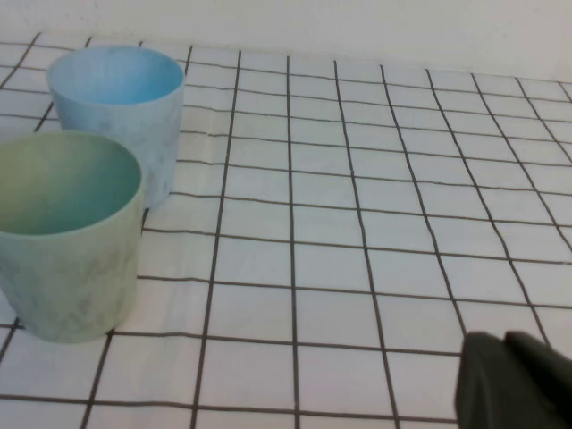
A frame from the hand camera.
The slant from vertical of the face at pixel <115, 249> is 7°.
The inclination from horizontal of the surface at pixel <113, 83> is 71°.
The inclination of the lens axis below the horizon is 40°.
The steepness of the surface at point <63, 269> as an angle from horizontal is 83°.
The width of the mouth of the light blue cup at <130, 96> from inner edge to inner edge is 7 cm.
